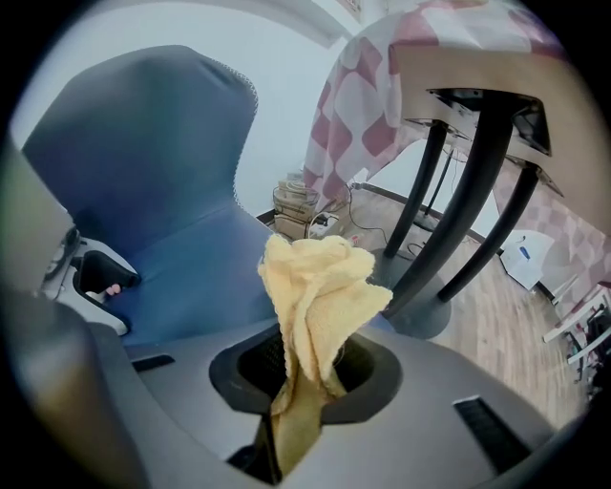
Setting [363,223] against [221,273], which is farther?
[363,223]

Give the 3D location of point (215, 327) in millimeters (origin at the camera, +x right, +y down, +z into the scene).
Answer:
(-97, 87, 122)

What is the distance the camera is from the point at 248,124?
207mm

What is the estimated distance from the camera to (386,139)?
15.6 centimetres

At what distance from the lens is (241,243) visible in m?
0.22

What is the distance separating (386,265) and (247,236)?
78.1cm

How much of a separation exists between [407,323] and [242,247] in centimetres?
71.6

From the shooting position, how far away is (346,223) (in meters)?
1.01

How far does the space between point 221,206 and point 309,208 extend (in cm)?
56.9

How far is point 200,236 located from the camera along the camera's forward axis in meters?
0.22

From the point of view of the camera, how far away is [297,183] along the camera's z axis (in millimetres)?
798

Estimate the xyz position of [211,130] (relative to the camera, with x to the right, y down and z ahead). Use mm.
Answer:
(-162, -188, 176)

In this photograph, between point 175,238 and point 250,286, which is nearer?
point 250,286

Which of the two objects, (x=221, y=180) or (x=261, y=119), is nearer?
(x=221, y=180)

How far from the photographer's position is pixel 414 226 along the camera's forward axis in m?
1.12

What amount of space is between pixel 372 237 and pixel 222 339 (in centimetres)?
104.3

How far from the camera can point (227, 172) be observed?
25.2 centimetres
